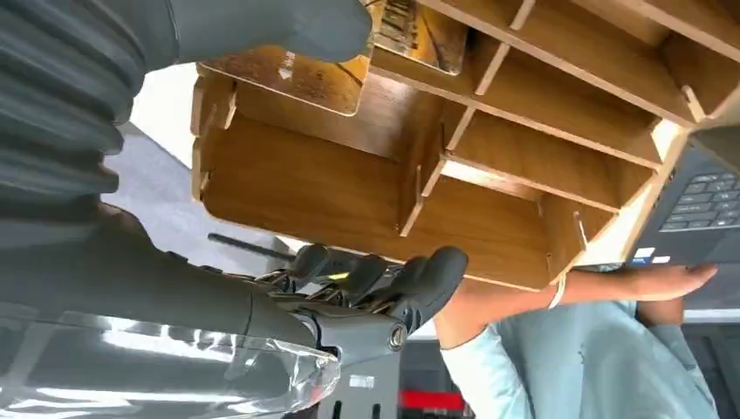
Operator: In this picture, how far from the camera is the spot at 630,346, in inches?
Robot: 24.9
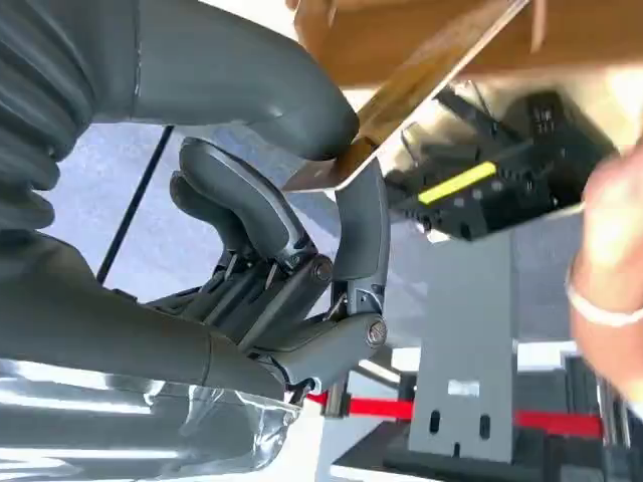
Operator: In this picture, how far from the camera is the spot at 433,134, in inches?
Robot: 15.0
